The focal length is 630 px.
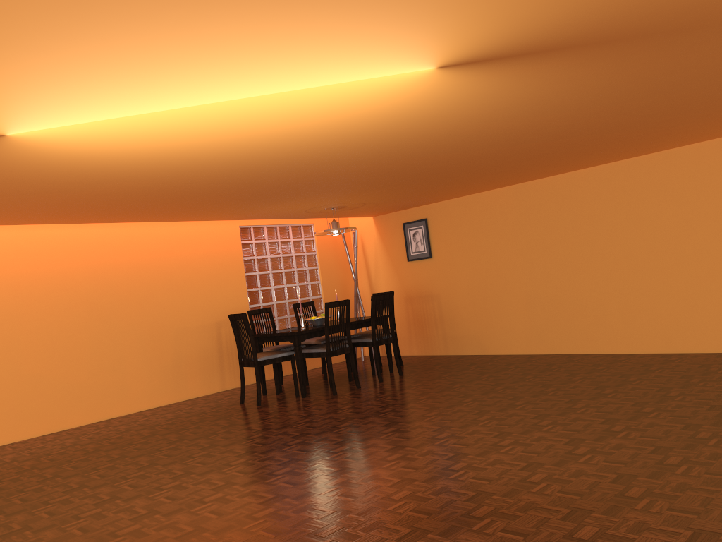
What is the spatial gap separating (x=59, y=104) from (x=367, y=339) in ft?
13.0

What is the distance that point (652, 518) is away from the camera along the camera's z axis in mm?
2156

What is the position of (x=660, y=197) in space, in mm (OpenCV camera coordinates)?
(2545, -620, 5316)

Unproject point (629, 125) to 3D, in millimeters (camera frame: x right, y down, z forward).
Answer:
(1715, -931, 3998)

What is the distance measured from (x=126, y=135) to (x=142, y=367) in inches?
142

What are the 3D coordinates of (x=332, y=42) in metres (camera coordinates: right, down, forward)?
(-0.09, -0.74, 2.02)

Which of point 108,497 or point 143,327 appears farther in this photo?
point 143,327

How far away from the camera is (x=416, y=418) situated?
4.13m

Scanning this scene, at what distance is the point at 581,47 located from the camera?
238 cm

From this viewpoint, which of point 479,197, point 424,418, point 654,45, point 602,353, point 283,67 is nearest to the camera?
point 283,67

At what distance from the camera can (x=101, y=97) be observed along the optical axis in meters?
2.26

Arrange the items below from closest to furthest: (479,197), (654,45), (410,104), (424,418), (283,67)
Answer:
(283,67), (654,45), (410,104), (424,418), (479,197)

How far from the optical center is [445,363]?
646 centimetres

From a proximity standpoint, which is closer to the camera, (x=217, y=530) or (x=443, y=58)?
(x=443, y=58)

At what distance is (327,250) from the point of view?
7.69 meters

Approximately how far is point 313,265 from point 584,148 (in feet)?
12.3

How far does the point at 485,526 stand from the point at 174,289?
463cm

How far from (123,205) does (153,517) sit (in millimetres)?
2503

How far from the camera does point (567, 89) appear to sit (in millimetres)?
2962

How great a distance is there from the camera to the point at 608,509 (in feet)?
7.46

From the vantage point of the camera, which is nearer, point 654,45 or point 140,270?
point 654,45

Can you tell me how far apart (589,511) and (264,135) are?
2.19 metres

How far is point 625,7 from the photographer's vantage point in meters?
2.04
